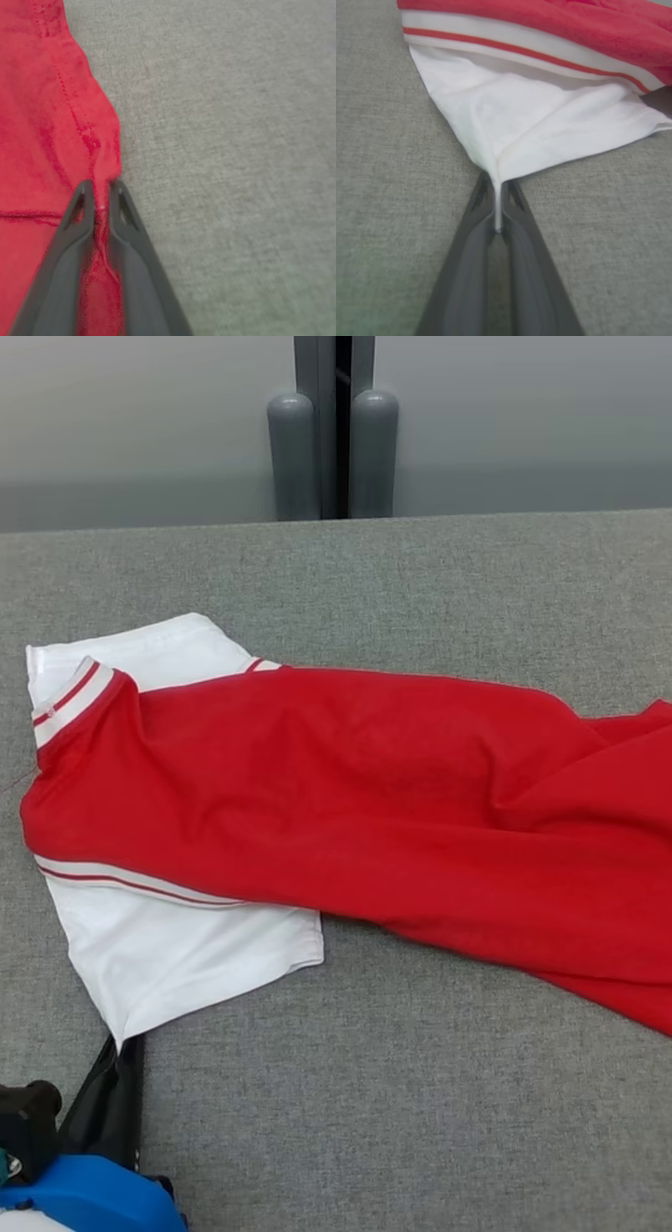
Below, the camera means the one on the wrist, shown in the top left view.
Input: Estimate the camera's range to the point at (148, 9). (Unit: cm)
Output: roughly 17.2 cm
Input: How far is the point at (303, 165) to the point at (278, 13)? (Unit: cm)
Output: roughly 10.6 cm
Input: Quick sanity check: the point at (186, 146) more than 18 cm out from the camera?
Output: no
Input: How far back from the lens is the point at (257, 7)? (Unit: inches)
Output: roughly 6.8 in
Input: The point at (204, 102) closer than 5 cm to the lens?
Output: no
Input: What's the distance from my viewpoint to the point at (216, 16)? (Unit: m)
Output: roughly 0.166 m
